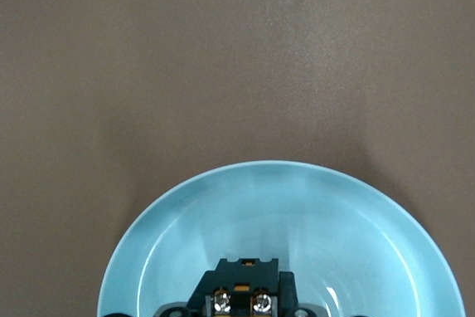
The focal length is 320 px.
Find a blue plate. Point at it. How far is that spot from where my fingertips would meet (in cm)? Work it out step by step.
Where the fingertips would meet: at (247, 301), depth ≈ 16.4 cm
Blue plate: at (360, 256), depth ≈ 16.8 cm
Ahead = object depth − fingertip depth = 16.8 − 16.4 = 0.4 cm
Right of the fingertips ≈ 5.9 cm
Down from the fingertips ≈ -2.2 cm
Total distance = √(ahead² + right² + down²) = √(0.4² + 5.9² + (-2.2)²) = 6.3 cm
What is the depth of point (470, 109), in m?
0.160
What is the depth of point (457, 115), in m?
0.161
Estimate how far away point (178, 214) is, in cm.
17.0
